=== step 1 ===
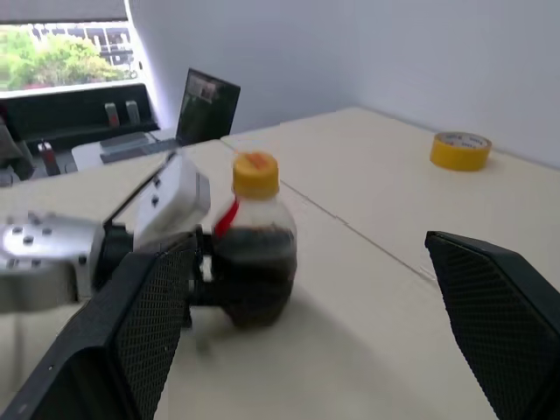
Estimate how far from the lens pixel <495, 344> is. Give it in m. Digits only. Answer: 0.072
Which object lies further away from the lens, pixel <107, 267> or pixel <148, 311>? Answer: pixel <107, 267>
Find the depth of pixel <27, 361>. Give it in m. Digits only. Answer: 0.270
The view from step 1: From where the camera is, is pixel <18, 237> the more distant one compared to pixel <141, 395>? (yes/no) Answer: yes
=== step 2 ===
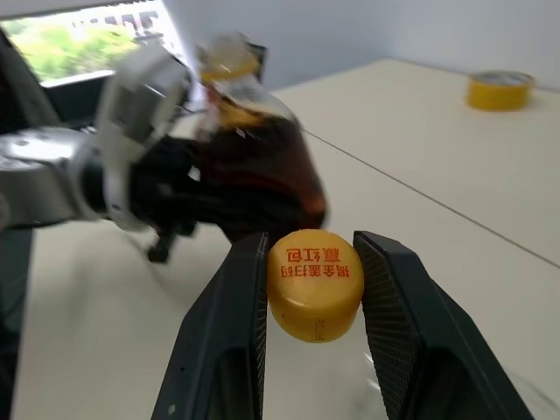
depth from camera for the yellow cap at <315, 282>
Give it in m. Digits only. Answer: 0.084
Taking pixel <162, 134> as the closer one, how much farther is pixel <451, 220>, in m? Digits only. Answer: 0.129
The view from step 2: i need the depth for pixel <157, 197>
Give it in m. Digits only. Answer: 0.209
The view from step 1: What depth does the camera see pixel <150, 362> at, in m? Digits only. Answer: 0.069
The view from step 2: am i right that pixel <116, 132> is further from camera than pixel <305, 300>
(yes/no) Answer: yes
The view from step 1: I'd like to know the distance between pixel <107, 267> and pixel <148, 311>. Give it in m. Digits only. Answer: 0.181
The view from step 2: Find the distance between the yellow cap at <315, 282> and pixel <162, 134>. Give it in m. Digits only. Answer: 0.157
